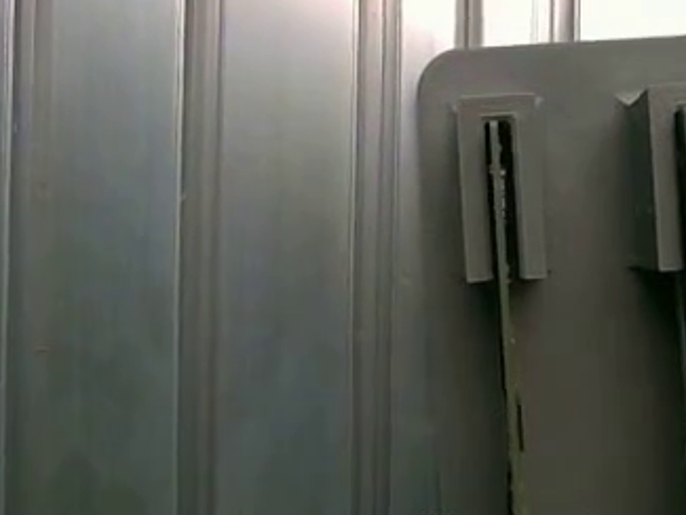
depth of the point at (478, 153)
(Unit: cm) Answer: 15.7 cm
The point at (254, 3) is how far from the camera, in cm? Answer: 19.0 cm
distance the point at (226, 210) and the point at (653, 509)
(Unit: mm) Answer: 113 mm
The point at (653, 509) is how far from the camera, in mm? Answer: 170 mm
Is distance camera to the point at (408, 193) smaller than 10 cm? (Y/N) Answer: N
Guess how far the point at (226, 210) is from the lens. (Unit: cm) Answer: 19.1 cm
